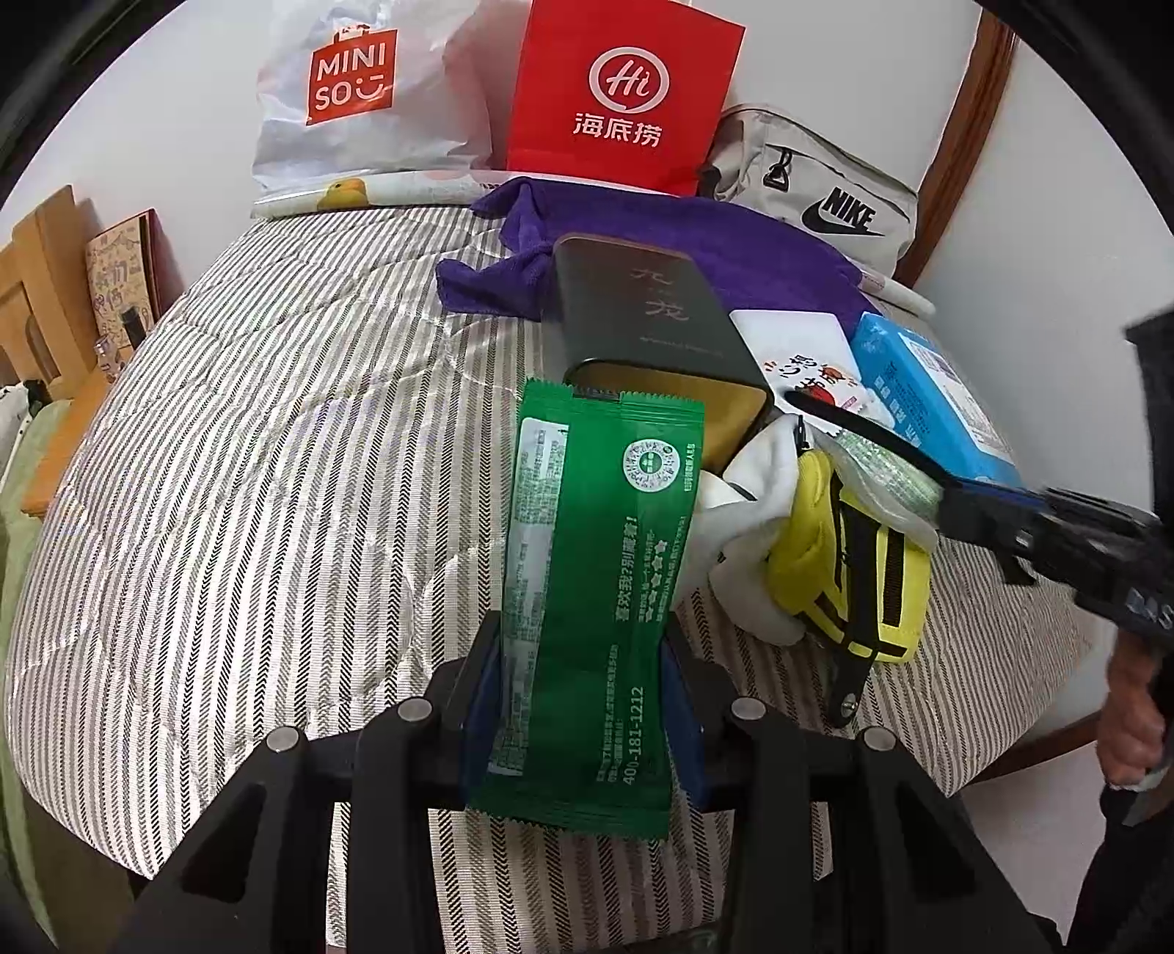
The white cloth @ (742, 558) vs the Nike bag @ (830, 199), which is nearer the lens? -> the white cloth
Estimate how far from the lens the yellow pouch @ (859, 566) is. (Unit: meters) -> 0.162m
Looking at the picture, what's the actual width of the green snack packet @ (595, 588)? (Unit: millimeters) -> 40mm
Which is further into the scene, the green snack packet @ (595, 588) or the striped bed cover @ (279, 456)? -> the striped bed cover
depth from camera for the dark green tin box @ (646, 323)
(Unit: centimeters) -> 15.5cm
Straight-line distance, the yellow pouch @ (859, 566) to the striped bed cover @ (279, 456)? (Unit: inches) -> 10.0in
